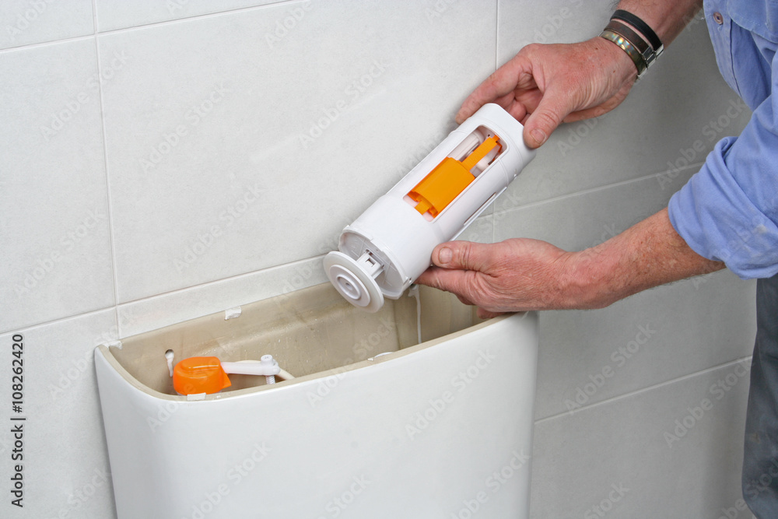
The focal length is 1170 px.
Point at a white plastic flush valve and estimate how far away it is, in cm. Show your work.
Pixel: (427, 209)
Edges: (340, 292), (517, 122)
Span in the image = √((517 - 340)² + (292 - 122)²) = 245 px
Actual span ≈ 24.5 cm
Distance = focal length × actual span / span in the image = 1170 × 24.5 / 245 = 117.0 cm
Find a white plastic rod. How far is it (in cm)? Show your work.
Pixel: (256, 367)
Edges: (222, 366), (293, 376)
Span in the image = √((293 - 222)² + (376 - 366)²) = 72 px
Actual span ≈ 7.3 cm
Distance = focal length × actual span / span in the image = 1170 × 7.3 / 72 = 118.6 cm
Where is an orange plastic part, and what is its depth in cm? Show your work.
Pixel: (448, 180)
Edges: (415, 208), (498, 137)
Span in the image = √((498 - 415)² + (208 - 137)²) = 109 px
Actual span ≈ 10.9 cm
Distance = focal length × actual span / span in the image = 1170 × 10.9 / 109 = 117.0 cm
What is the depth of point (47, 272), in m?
1.119
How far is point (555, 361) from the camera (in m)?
1.487
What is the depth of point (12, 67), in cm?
104.6
